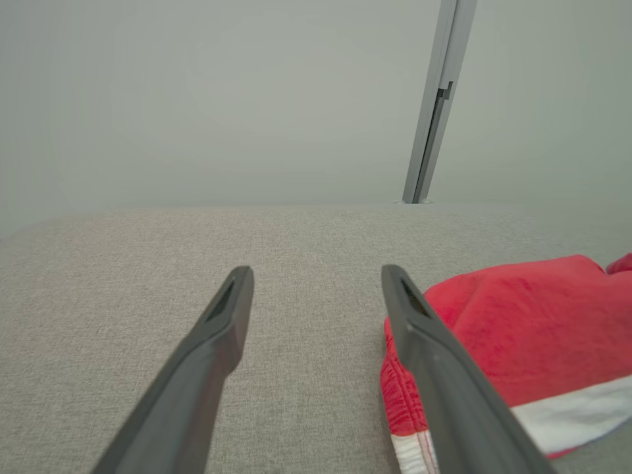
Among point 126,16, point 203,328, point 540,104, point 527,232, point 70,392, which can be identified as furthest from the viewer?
point 540,104

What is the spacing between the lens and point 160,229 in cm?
38.3

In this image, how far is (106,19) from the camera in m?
0.552

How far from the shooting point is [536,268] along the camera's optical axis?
214mm

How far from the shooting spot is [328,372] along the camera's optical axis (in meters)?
0.215

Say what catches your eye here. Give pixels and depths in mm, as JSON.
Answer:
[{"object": "garment", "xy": [549, 336], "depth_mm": 180}]

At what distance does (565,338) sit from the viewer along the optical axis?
17.9cm

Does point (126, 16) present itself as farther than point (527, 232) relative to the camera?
Yes

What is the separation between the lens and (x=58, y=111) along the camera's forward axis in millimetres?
615

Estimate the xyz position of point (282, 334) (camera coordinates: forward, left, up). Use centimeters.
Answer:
(24.0, 2.5, -7.4)

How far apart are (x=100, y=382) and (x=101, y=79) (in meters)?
0.603

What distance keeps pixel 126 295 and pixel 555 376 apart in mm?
320

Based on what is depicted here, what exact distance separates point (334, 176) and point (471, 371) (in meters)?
0.695

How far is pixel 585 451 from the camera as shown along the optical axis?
17.6 centimetres

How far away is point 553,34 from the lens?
24.83 inches

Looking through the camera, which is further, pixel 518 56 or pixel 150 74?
pixel 518 56

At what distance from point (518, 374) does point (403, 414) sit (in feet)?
0.233

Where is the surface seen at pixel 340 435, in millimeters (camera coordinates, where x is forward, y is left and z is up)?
(181, -14, -117)
